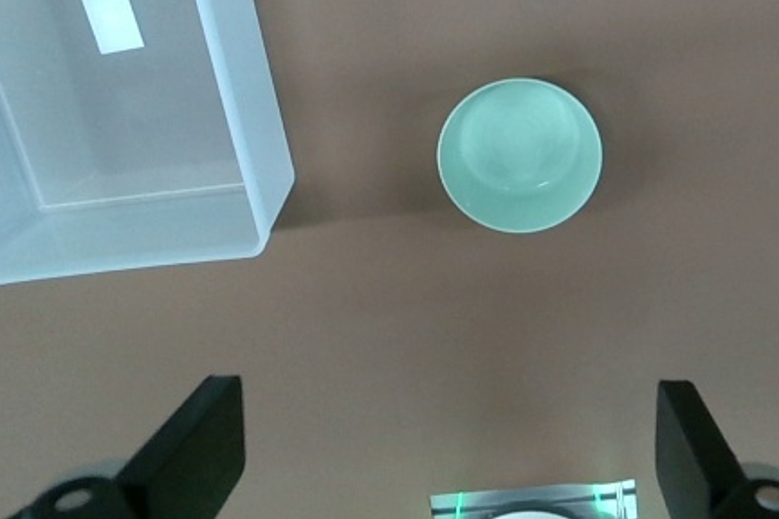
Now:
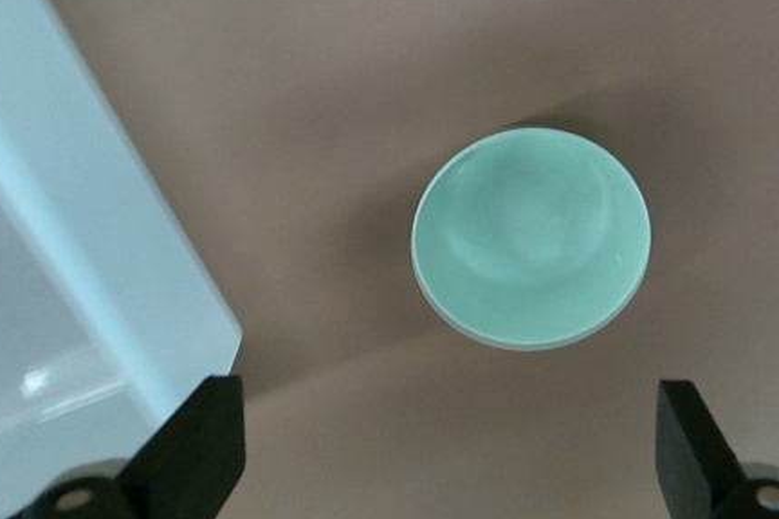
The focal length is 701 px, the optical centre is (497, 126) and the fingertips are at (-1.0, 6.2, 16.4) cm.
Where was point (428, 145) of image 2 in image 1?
[464, 75]
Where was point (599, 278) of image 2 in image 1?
[556, 198]
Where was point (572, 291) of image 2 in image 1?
[536, 202]
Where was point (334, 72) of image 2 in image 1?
[413, 9]
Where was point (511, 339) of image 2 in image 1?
[487, 223]
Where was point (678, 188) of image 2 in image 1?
[628, 152]
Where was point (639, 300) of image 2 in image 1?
[580, 223]
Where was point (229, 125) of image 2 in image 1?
[331, 26]
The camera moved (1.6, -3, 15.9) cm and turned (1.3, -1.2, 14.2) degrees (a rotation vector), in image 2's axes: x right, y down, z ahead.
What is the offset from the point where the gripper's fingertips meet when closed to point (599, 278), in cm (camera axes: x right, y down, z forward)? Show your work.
Same point in image 1: (556, 198)
Lens distortion: small
With the camera's turn undone = (556, 198) rotated by (-1.3, 1.2, -14.2) degrees = (589, 196)
Shift in y = 196 − 278 = -82 px
Pixels from centre = 196 − 126 = 70 px
Depth = (focal length × move down − pixels from centre × move ahead) / shift = (701 × (-3) − 70 × 15.9) / (-82) = (-2103 − 1113) / (-82) = -3216 / (-82) = 39.2 cm
Right of the camera = (x − centre x) × depth / focal length = (599 − 497) × 39.2 / 701 = 5.7 cm
Down from the camera = (y − centre y) × depth / focal length = (278 − 126) × 39.2 / 701 = 8.5 cm
Offset = (right, down, depth) − fingertips = (5.7, 8.5, 39.2) − (-1.0, 6.2, 16.4) = (6.7, 2.3, 22.8) cm
Between the fingers? no
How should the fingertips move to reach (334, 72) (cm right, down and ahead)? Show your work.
Same point in image 1: (413, 9)
Lens distortion: small
With the camera's turn undone = (413, 9) rotated by (-1.3, 1.2, -14.2) degrees = (404, 48)
Shift in x = 404 − 334 = 70 px
Pixels from centre = 404 − 497 = -93 px
Depth = (focal length × move right − pixels from centre × move ahead) / shift = (701 × 1.6 − (-93) × 15.9) / 70 = (1121.6 − (-1478.7)) / 70 = 2600.3 / 70 = 37.1 cm
Right of the camera = (x − centre x) × depth / focal length = (334 − 497) × 37.1 / 701 = -8.6 cm
Down from the camera = (y − centre y) × depth / focal length = (72 − 126) × 37.1 / 701 = -2.9 cm
Offset = (right, down, depth) − fingertips = (-8.6, -2.9, 37.1) − (-1.0, 6.2, 16.4) = (-7.6, -9.1, 20.7) cm
Between the fingers? no
